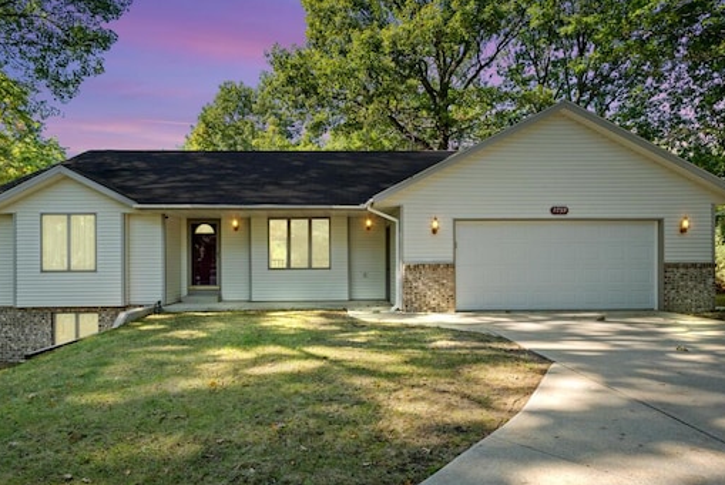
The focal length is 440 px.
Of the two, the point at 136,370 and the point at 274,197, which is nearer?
the point at 136,370

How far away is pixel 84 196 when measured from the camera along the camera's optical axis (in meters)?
10.4

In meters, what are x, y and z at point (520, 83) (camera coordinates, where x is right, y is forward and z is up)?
(7.76, 22.61, 7.89)

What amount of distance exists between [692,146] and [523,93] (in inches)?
284

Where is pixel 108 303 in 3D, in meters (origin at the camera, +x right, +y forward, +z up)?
(-6.28, 10.56, -1.49)

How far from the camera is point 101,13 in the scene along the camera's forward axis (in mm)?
10240

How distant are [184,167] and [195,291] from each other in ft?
12.7

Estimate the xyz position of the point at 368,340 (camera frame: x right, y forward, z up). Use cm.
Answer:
(7, 726, -159)

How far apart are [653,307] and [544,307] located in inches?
100

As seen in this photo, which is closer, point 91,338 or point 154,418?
point 154,418

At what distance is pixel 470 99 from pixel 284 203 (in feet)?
47.5

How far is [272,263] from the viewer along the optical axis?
39.4 feet

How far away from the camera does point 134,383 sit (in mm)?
5062

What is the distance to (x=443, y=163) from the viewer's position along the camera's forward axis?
33.5ft

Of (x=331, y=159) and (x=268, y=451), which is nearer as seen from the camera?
(x=268, y=451)

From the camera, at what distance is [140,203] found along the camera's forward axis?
419 inches

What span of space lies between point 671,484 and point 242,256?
10622 millimetres

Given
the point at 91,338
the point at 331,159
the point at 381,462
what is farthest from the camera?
the point at 331,159

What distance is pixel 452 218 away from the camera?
34.4 ft

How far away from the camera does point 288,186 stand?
12403 mm

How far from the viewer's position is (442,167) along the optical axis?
34.0ft

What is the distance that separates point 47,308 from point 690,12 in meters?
18.6

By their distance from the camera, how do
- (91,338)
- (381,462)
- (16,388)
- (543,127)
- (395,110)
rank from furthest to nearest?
1. (395,110)
2. (543,127)
3. (91,338)
4. (16,388)
5. (381,462)
